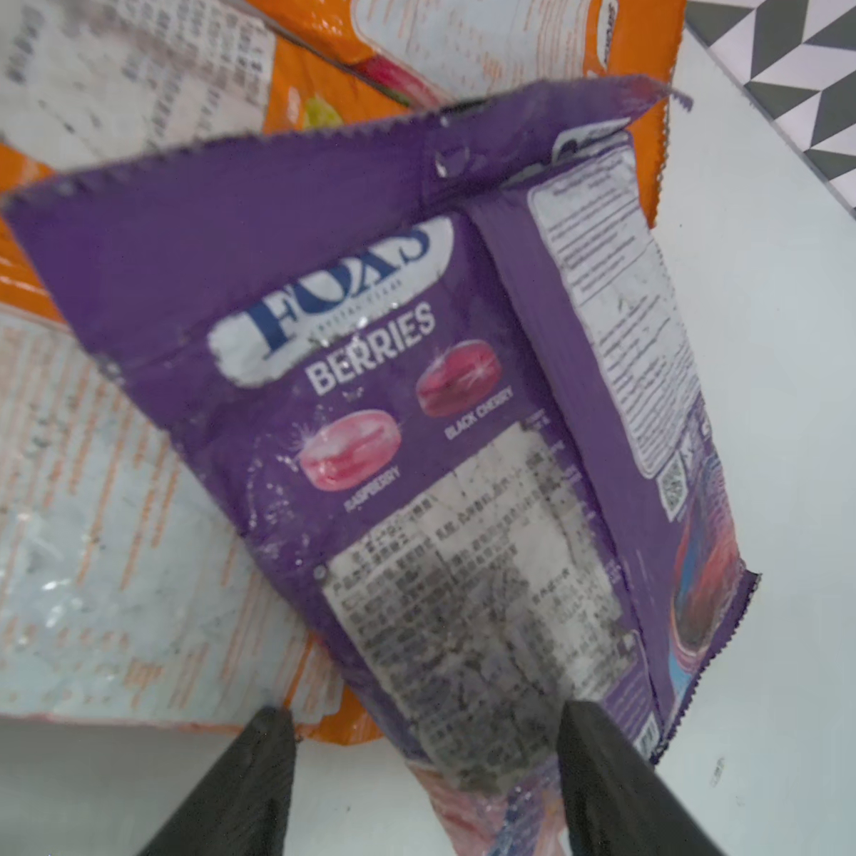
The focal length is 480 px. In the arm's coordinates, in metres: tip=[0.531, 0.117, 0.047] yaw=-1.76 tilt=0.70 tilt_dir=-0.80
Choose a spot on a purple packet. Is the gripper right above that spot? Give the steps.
Purple packet: pixel (420, 458)
Where the gripper would land: (408, 718)
Offset right in the picture ≈ -0.007 m (as if seen from straight overhead; perspective puts the point's pixel right of the landing spot)
Offset up in the picture ≈ 0.047 m
Picture right, in the arm's axes = (cos(yaw), sin(yaw)) = (cos(-1.76), sin(-1.76)) = (-0.188, -0.982)
Picture up, in the arm's axes = (-sin(yaw), cos(yaw)) = (0.982, -0.188)
Move = offset right × picture right + offset up × picture up = -0.007 × (-0.188, -0.982) + 0.047 × (0.982, -0.188) = (0.047, -0.002) m
Target = tip + move = (0.531, 0.117) + (0.047, -0.002) = (0.578, 0.115) m
Distance to move = √(0.047² + (-0.002)²) = 0.047 m
Lined up (within 0.02 m)? 0.047 ≥ 0.02, so no
